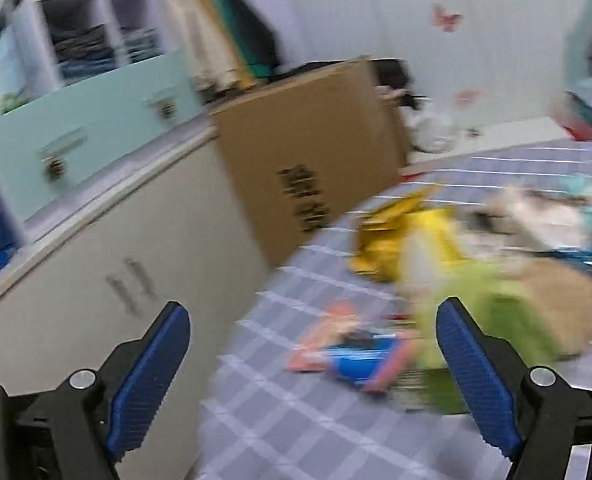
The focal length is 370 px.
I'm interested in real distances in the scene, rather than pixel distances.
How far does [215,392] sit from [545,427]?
0.24 m

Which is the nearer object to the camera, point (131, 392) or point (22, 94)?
point (131, 392)

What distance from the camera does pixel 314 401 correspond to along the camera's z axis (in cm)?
22.4

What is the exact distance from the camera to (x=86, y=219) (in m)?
0.70

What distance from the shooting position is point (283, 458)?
0.19m

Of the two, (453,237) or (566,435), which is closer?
(566,435)

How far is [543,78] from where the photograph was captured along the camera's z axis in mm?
1158

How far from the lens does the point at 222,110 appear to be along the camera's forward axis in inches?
39.37

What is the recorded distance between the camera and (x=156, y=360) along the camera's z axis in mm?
89

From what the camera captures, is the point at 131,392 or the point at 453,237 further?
the point at 453,237

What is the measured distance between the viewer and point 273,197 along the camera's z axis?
1.11 meters

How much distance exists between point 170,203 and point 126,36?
57.7cm

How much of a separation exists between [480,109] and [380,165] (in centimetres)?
74.8

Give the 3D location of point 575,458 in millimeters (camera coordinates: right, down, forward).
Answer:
(135, 115, 118)

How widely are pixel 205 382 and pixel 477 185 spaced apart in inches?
35.00

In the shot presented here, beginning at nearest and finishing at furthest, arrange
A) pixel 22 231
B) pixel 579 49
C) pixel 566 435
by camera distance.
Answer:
pixel 566 435 → pixel 22 231 → pixel 579 49

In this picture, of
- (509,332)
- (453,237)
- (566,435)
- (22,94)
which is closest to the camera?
(566,435)

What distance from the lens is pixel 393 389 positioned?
19.8cm

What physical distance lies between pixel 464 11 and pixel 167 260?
1404mm

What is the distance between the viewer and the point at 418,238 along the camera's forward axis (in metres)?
0.23

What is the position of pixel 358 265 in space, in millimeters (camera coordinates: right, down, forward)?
(54, 23, 320)

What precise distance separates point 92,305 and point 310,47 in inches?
52.91

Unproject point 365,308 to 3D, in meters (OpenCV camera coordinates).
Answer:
(0.055, 0.055, 0.285)
